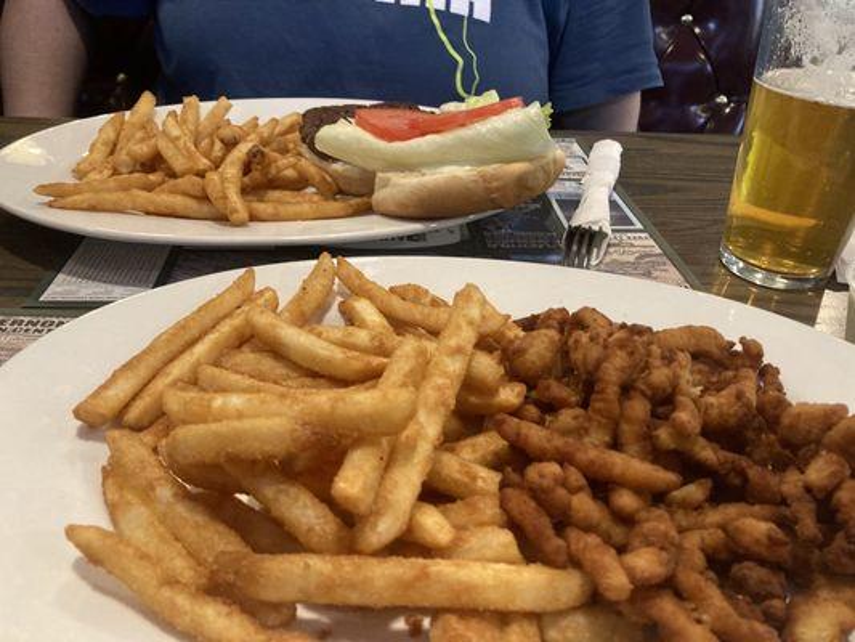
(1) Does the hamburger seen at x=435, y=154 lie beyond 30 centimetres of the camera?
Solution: yep
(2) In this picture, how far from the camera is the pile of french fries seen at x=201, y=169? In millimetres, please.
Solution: 586 millimetres.
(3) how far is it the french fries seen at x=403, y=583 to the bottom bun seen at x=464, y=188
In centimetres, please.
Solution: Around 25.2 centimetres.
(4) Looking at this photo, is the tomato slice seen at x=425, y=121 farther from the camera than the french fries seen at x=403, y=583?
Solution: yep
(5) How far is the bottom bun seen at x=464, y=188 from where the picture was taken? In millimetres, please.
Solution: I'd say 582 millimetres.
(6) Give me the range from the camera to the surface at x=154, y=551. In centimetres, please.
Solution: 38.7 centimetres or so.
